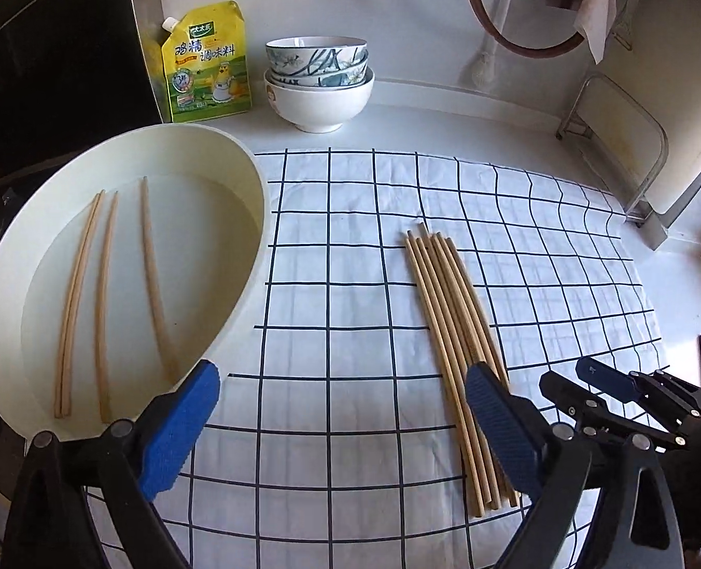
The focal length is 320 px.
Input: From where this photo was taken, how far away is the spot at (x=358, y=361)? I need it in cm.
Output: Approx. 22.2 centimeters
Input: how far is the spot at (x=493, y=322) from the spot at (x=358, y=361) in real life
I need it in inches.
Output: Approx. 4.7 inches
